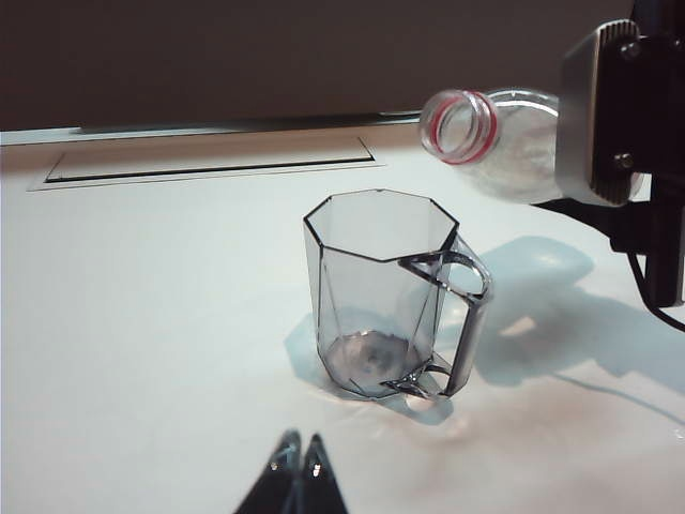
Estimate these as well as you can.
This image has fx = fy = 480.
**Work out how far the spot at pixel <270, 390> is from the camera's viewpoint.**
Approx. 0.301 m

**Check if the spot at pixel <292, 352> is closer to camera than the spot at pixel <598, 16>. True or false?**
True

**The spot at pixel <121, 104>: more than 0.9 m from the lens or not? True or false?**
False

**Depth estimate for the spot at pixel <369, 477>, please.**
Approx. 0.252 m

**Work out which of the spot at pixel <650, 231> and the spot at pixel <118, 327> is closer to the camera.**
The spot at pixel <650, 231>

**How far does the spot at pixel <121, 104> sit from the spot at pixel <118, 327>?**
Approx. 0.421 m

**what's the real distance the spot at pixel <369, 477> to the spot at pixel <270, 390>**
Approx. 0.084 m

